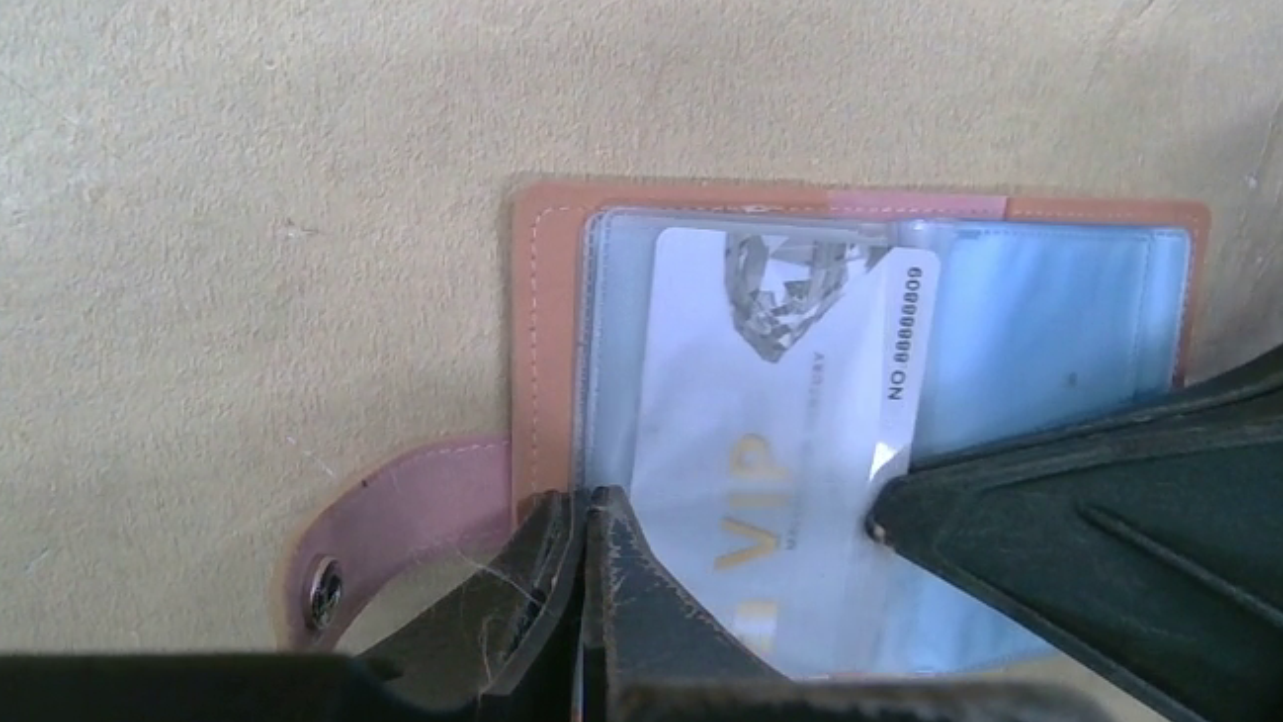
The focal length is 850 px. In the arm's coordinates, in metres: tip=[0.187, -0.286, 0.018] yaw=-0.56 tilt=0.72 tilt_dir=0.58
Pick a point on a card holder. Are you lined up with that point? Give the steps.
Card holder: pixel (542, 337)
Where the gripper would land if lowered vertically: (572, 492)
Gap right in the picture: about -0.006 m
Gap up in the picture: about 0.029 m
Picture right, in the arm's axes = (cos(yaw), sin(yaw)) = (cos(-0.56), sin(-0.56)) = (0.847, -0.531)
Picture up, in the arm's axes = (-sin(yaw), cos(yaw)) = (0.531, 0.847)
Move = gap right * picture right + gap up * picture up = -0.006 * (0.847, -0.531) + 0.029 * (0.531, 0.847) = (0.010, 0.028) m
New position = tip + move = (0.187, -0.286) + (0.010, 0.028) = (0.197, -0.258) m
Distance to move = sqrt(0.010^2 + 0.028^2) = 0.030 m
Lined up (within 0.02 m)? 0.030 >= 0.02, so no
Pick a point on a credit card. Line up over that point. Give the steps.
Credit card: pixel (750, 396)
Where the gripper would land if lowered vertically: (572, 492)
Gap right in the picture: about 0.030 m
Gap up in the picture: about 0.018 m
Picture right, in the arm's axes = (cos(yaw), sin(yaw)) = (cos(-0.56), sin(-0.56)) = (0.847, -0.531)
Picture up, in the arm's axes = (-sin(yaw), cos(yaw)) = (0.531, 0.847)
Move = gap right * picture right + gap up * picture up = 0.030 * (0.847, -0.531) + 0.018 * (0.531, 0.847) = (0.035, -0.001) m
New position = tip + move = (0.187, -0.286) + (0.035, -0.001) = (0.222, -0.287) m
Distance to move = sqrt(0.035^2 + (-0.001)^2) = 0.035 m
Lined up before moving (within 0.02 m)? 0.035 >= 0.02, so no
